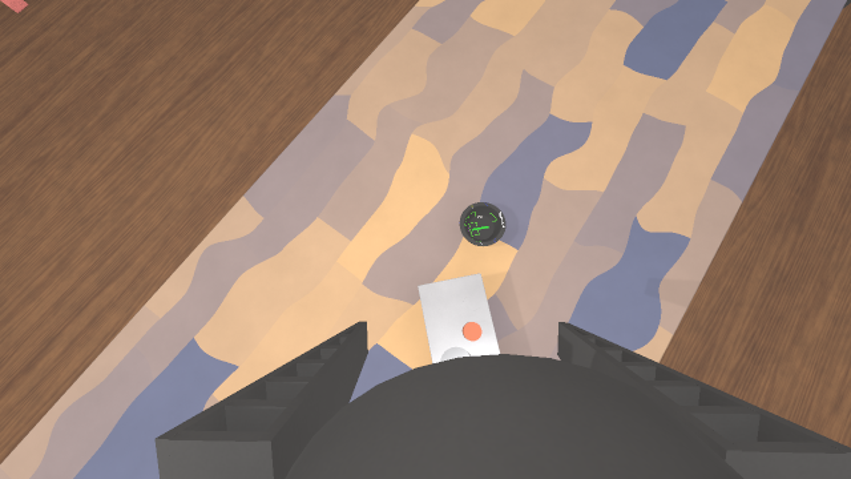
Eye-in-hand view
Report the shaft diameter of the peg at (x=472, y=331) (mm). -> 19 mm
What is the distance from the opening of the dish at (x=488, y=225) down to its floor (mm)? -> 16 mm
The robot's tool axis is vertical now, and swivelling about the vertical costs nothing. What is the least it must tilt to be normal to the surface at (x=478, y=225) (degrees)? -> 1 deg
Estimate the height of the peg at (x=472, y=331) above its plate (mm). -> 13 mm
